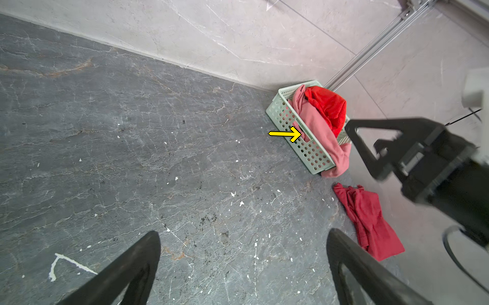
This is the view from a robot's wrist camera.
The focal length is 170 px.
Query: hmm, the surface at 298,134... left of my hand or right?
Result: right
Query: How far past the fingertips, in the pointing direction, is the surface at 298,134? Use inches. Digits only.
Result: 15.2
